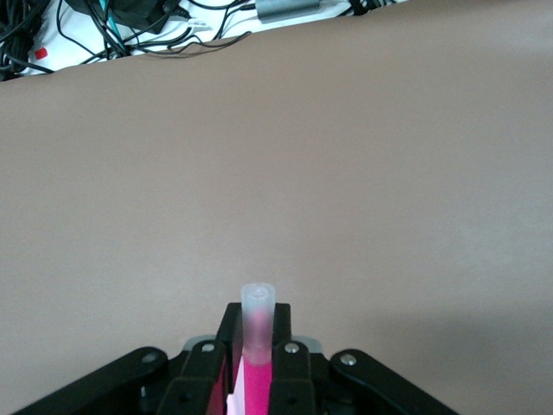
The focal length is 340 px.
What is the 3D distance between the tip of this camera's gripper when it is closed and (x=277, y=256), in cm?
24.0

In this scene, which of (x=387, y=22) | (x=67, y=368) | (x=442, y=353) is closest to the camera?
(x=442, y=353)

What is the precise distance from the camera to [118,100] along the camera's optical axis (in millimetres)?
494

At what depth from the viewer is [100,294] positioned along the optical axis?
1.393 feet

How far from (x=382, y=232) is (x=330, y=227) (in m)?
0.061

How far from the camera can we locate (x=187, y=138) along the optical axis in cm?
46.2

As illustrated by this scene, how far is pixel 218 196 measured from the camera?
435 mm

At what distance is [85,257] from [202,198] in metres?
0.174

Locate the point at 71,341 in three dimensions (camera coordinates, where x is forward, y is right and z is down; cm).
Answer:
(41.4, -25.9, 16.3)

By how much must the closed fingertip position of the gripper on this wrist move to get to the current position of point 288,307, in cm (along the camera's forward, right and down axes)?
(-0.6, 1.5, -1.7)

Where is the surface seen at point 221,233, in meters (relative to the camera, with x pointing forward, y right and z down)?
(0.422, -0.072, 0.029)

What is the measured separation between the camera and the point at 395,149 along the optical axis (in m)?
0.416

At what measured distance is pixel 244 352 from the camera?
0.156 m

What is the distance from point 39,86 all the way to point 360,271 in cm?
55.6

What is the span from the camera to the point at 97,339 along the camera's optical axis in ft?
1.347

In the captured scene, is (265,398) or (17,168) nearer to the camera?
(265,398)

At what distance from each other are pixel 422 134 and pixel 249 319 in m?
0.358

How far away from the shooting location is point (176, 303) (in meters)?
0.408

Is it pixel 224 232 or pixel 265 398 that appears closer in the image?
pixel 265 398

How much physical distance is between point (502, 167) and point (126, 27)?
577 millimetres

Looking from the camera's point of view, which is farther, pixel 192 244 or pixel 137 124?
pixel 137 124

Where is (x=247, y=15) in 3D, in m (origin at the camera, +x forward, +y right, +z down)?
(0.506, -0.048, -0.297)

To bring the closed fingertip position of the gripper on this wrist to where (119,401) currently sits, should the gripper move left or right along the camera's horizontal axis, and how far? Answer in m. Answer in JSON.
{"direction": "left", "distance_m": 0.036}

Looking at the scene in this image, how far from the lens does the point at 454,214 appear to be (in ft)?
1.268

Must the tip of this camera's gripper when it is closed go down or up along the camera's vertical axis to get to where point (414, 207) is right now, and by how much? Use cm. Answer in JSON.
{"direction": "up", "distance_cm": 6.7}

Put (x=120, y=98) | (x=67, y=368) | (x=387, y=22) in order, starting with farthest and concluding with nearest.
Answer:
1. (x=120, y=98)
2. (x=387, y=22)
3. (x=67, y=368)

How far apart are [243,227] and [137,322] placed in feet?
0.568
